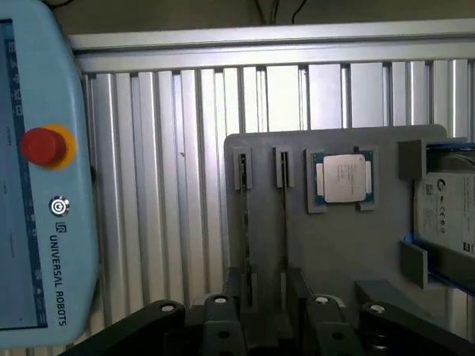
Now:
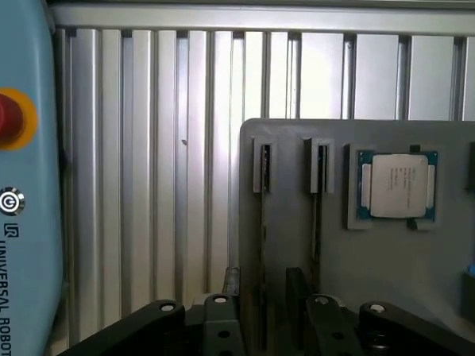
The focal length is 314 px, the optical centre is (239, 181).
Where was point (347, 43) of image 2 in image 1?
[303, 71]
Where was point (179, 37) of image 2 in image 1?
[174, 76]
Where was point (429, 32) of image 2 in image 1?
[362, 60]
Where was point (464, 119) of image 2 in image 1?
[394, 124]
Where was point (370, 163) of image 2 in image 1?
[321, 162]
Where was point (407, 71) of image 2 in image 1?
[348, 90]
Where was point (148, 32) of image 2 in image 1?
[150, 73]
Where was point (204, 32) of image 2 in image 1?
[192, 71]
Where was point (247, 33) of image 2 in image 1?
[225, 69]
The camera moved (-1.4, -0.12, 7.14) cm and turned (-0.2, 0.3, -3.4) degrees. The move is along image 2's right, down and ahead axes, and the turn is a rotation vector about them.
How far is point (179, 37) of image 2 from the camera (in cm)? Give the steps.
Same point in image 1: (174, 76)
Lens distortion: small
With the camera's turn undone = (174, 76) rotated by (0.2, -0.3, 3.4) degrees = (179, 71)
Disparity in y = 71 - 37 = 34 px
Pixels from centre = 71 - 181 = -110 px
Depth = (focal length * move down - pixels from centre * move ahead) / disparity = (314 * (-0.12) - (-110) * 7.14) / 34 = (-37.68 - (-785.4)) / 34 = 747.72 / 34 = 22.0 cm
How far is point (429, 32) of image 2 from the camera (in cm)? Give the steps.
Same point in image 1: (362, 60)
Lens distortion: small
With the camera's turn undone = (362, 60) rotated by (0.2, -0.3, 3.4) degrees = (367, 66)
Disparity in x = 367 - 429 = -62 px
Pixels from centre = 367 - 239 = 128 px
Depth = (focal length * move right - pixels from centre * move ahead) / disparity = (314 * (-1.4) - 128 * 7.14) / (-62) = (-439.6 - 913.92) / (-62) = -1353.52 / (-62) = 21.8 cm
